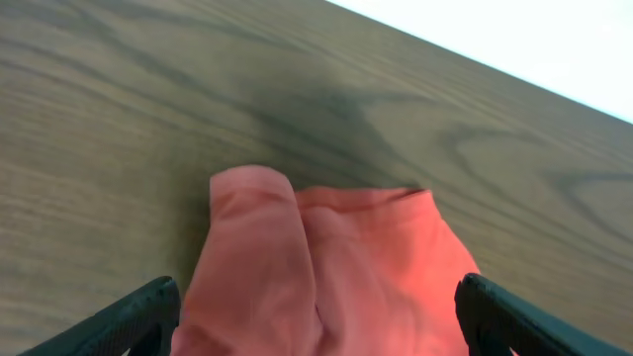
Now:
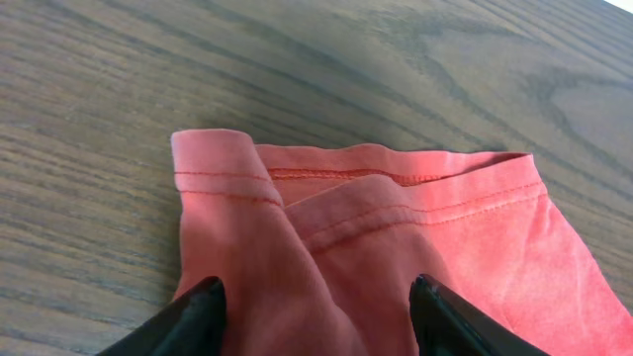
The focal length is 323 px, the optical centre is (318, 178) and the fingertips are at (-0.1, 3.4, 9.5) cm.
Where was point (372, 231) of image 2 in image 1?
[315, 246]
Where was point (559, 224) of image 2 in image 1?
[449, 238]
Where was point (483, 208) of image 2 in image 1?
[396, 227]
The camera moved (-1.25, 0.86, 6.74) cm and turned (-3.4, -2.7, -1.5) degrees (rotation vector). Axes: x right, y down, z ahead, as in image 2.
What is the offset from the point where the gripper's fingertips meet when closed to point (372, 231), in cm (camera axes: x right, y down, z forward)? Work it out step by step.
Match in image 1: (315, 246)
Lens distortion: small
Without the rotation = (315, 246) rotated by (3.4, 2.7, 1.5) degrees = (329, 226)
Disparity in x = 329 - 372 = -43 px
Pixels from centre = 329 - 318 = 11 px
Depth = (focal length · move right - pixels from centre · move ahead) / disparity = (323 · (-1.25) - 11 · 6.74) / (-43) = (-403.75 - 74.14) / (-43) = -477.89 / (-43) = 11.1 cm
Right of the camera = (x - centre x) · depth / focal length = (372 - 318) · 11.1 / 323 = 1.9 cm
Down from the camera = (y - centre y) · depth / focal length = (231 - 178) · 11.1 / 323 = 1.8 cm
Offset = (right, down, depth) - fingertips = (1.9, 1.8, 11.1) - (-0.1, 3.4, 9.5) = (2.0, -1.6, 1.6) cm
Between the fingers? no
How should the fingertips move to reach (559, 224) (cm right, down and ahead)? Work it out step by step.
Match in image 1: (449, 238)
Lens distortion: small
Without the rotation = (449, 238) rotated by (3.4, 2.7, 1.5) degrees = (464, 223)
Disparity in x = 464 - 559 = -95 px
Pixels from centre = 464 - 318 = 146 px
Depth = (focal length · move right - pixels from centre · move ahead) / disparity = (323 · (-1.25) - 146 · 6.74) / (-95) = (-403.75 - 984.04) / (-95) = -1387.79 / (-95) = 14.6 cm
Right of the camera ≈ 11.1 cm
Down from the camera ≈ 2.1 cm
Offset = (right, down, depth) - fingertips = (11.1, 2.1, 14.6) - (-0.1, 3.4, 9.5) = (11.2, -1.3, 5.1) cm
Between the fingers? no
